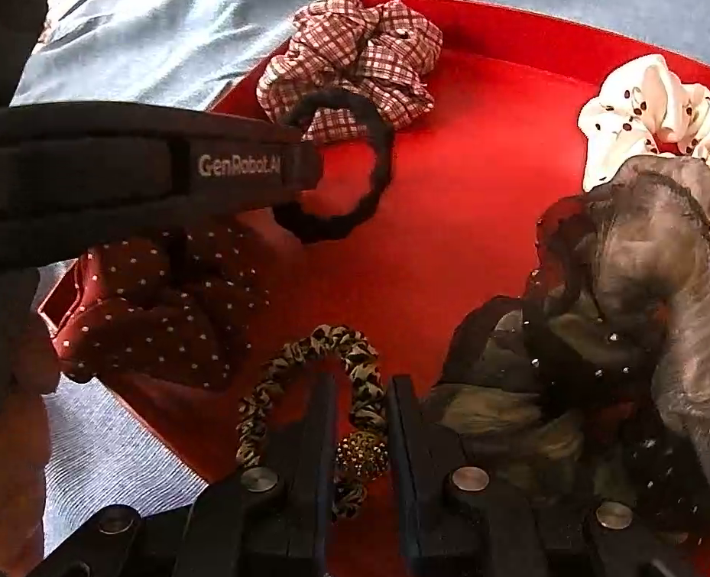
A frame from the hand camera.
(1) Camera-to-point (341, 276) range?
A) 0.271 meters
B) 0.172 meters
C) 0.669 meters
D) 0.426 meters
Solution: B
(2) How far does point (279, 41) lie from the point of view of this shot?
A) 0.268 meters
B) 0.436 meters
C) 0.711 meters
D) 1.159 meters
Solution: A
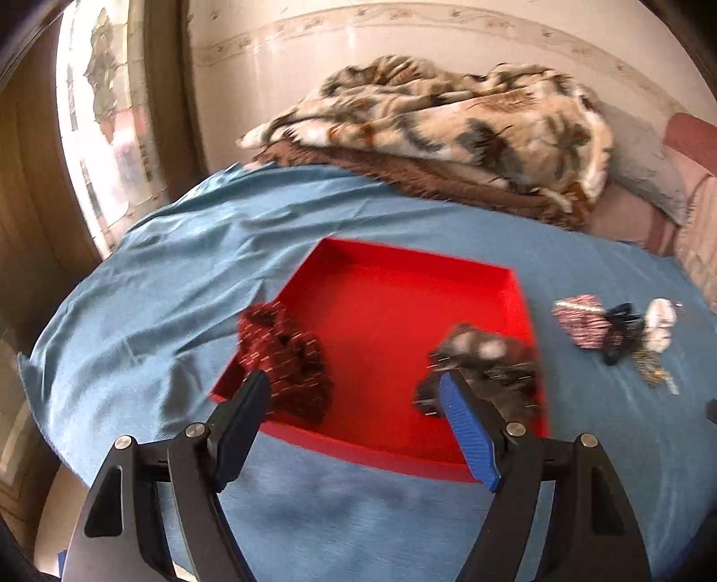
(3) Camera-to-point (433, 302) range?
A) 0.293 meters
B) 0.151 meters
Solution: A
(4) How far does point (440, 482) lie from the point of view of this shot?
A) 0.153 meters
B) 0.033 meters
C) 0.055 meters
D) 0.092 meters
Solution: A
